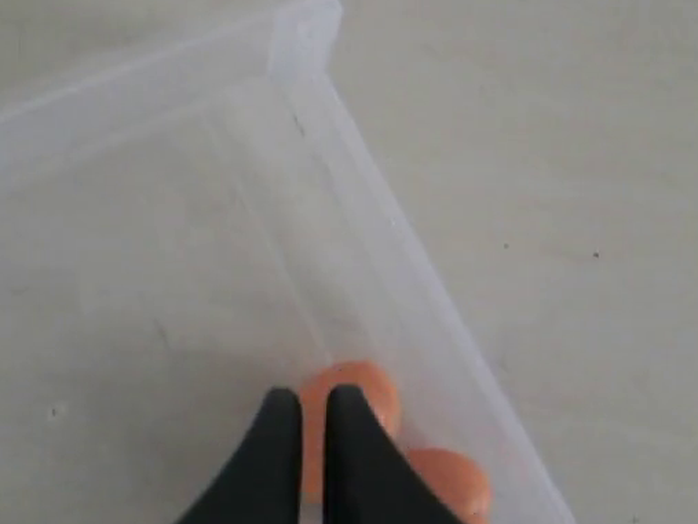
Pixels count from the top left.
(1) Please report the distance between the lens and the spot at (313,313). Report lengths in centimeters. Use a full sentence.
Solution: The spot at (313,313) appears at a camera distance of 31.2 cm.
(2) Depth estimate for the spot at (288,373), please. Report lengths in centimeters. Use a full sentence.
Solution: The camera sees the spot at (288,373) at a depth of 30.4 cm.
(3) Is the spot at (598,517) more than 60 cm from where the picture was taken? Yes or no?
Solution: No.
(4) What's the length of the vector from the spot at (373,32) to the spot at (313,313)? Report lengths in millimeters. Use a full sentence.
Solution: In the real scene, the spot at (373,32) and the spot at (313,313) are separated by 151 mm, point to point.
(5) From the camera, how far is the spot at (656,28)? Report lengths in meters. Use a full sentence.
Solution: The distance between the lens and the spot at (656,28) is 0.376 m.
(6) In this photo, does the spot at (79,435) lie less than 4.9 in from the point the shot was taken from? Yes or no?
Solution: No.
